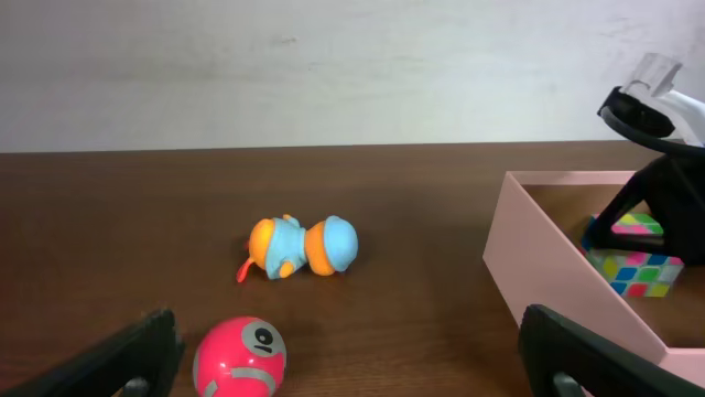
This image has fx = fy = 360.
Lining my fingers up with the colourful cube takes a sideways move of 25 cm to the right.
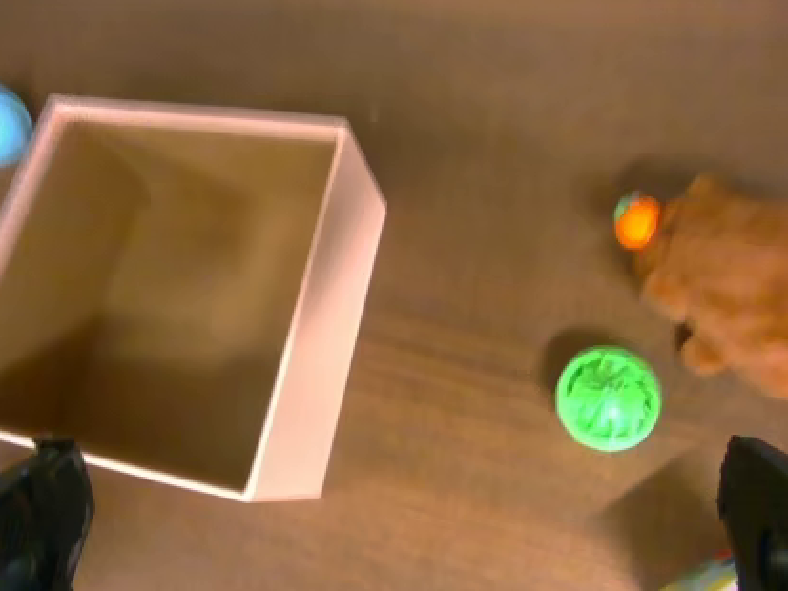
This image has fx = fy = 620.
Lining my fingers up with the brown plush toy takes a sideways move of 17 cm to the right.
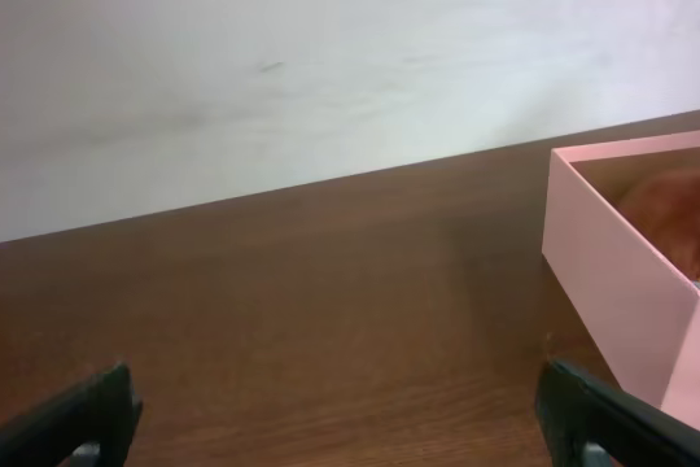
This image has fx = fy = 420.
Lining my fingers up with the brown plush @ <692, 215> takes a sideways move of 24 cm to the right.
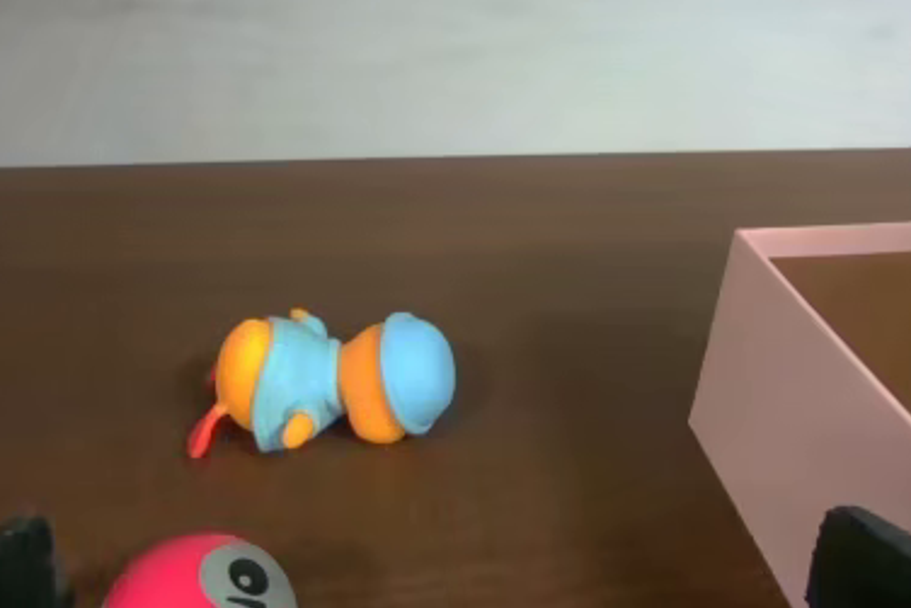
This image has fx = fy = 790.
Lining my fingers up with the duck toy @ <294, 379> takes a sideways move of 6 cm to the left.
